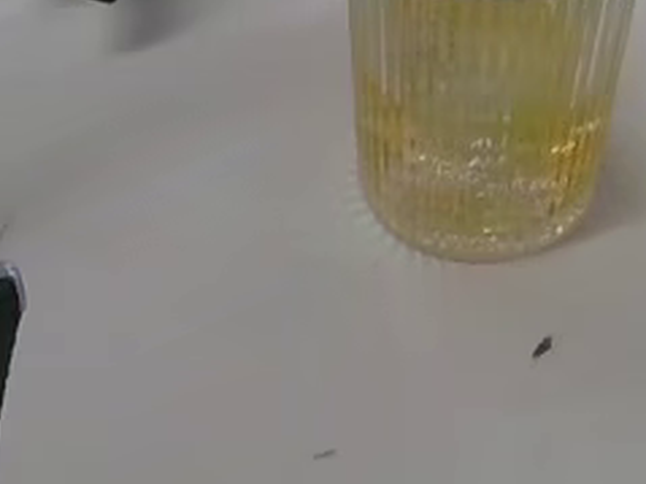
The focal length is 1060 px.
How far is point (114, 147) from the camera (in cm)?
31.5
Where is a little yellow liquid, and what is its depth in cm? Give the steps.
Pixel: (482, 90)
Edges: (358, 109), (609, 109)
Size in pixels = 609 - 358 = 251 px
True size ~ 6.1 cm
Distance from the camera = focal length * true size / size in pixels = 1060 * 6.1 / 251 = 25.8 cm
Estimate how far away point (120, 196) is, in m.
0.304
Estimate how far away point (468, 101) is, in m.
0.243
